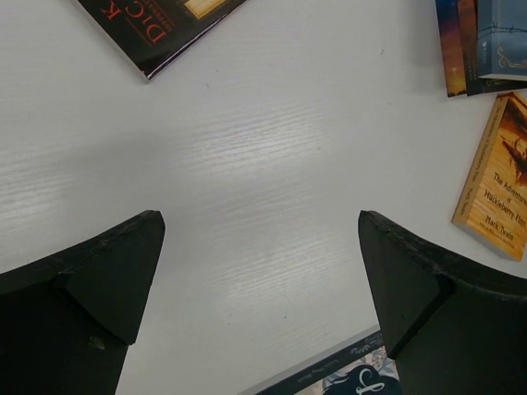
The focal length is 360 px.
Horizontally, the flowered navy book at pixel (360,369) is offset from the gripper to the right.
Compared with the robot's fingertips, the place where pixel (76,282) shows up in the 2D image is lower.
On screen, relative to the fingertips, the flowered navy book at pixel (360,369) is lower.
